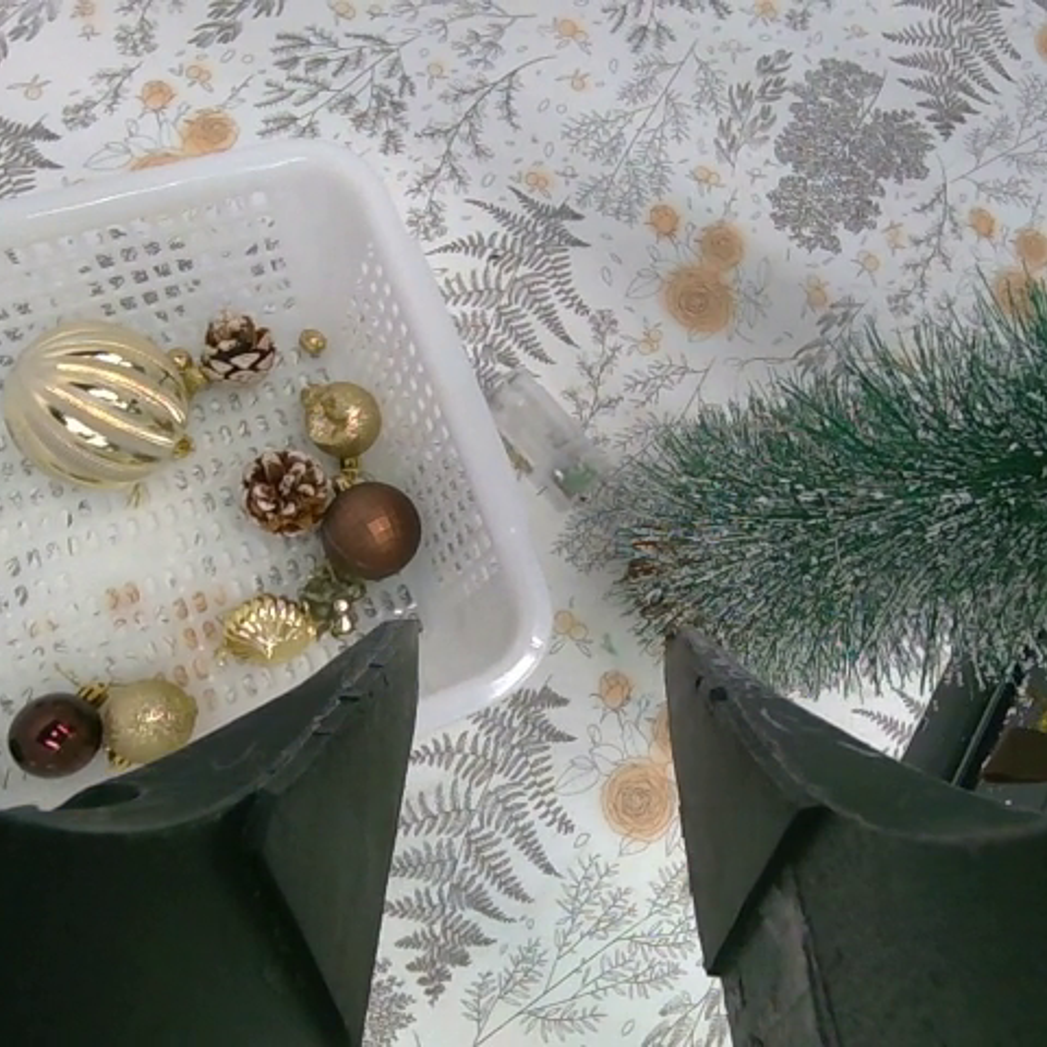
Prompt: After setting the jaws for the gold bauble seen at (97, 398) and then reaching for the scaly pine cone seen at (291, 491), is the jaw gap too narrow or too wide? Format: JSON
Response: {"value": "too wide"}

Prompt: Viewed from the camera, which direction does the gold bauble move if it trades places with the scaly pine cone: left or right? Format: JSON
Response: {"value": "right"}

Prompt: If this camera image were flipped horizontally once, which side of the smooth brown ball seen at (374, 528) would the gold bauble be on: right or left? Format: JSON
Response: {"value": "right"}

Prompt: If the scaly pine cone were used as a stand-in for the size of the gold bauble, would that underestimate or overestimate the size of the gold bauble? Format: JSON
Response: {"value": "underestimate"}

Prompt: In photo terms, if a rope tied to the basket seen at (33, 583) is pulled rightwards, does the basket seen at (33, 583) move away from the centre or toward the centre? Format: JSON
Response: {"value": "toward the centre"}

